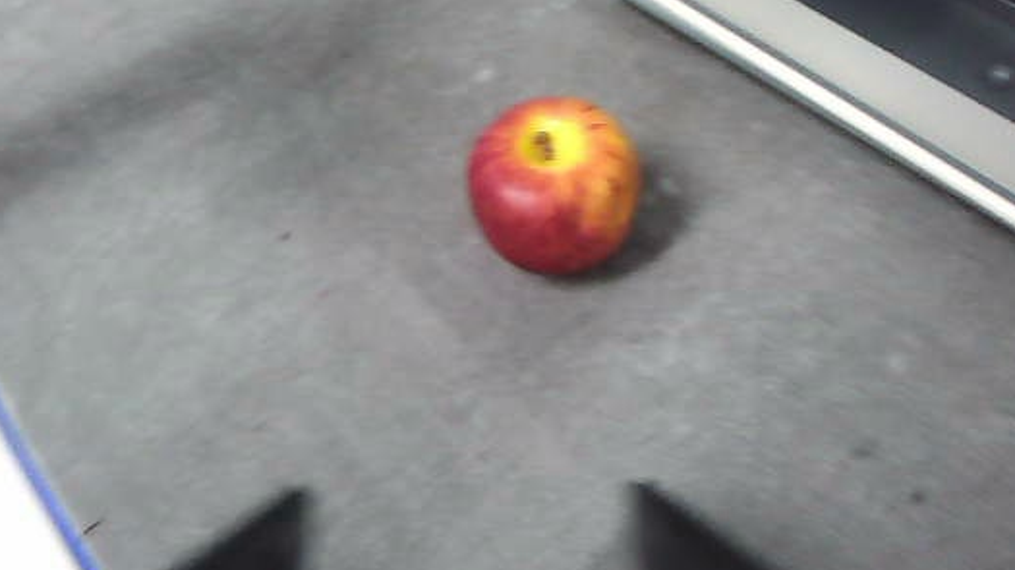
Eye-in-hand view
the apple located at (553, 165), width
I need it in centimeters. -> I'd say 7.0 centimeters.
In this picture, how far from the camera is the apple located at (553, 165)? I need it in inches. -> Approximately 13.8 inches.
